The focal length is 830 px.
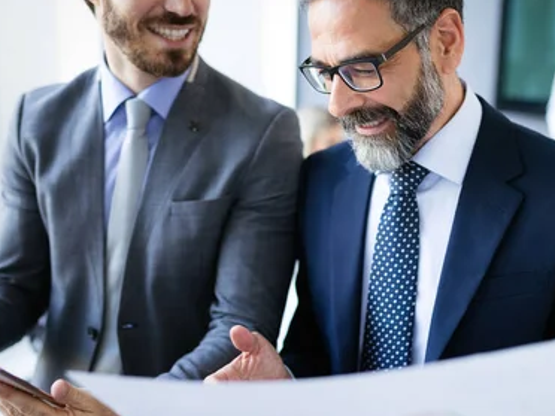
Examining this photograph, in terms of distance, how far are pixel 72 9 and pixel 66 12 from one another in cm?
3

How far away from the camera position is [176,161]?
4.66 ft

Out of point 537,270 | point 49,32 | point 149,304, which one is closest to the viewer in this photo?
point 537,270

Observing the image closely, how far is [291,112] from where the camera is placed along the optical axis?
1487mm

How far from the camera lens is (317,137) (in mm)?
3002

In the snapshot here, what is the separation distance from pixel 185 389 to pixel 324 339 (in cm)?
65

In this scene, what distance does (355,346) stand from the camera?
1.29 meters

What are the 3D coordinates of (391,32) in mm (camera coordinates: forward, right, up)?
(1174, 162, 250)

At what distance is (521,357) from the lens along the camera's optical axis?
650 millimetres

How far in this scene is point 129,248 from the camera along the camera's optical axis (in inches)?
55.1

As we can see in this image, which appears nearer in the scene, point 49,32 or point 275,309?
point 275,309

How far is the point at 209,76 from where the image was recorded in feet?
4.95

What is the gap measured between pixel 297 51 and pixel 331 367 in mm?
5021

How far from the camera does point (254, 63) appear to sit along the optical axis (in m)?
5.83

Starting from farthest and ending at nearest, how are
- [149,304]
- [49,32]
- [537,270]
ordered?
[49,32]
[149,304]
[537,270]

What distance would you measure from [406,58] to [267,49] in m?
4.90

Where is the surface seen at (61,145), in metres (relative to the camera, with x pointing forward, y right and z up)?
(1.49, -0.38, 0.11)

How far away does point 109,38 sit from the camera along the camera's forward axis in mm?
1465

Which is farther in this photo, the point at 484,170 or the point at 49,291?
the point at 49,291

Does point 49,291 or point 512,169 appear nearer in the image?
point 512,169

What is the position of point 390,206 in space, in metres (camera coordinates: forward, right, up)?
(1.27, 0.17, 0.00)

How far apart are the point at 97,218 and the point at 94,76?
0.30m

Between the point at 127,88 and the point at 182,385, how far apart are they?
857 millimetres
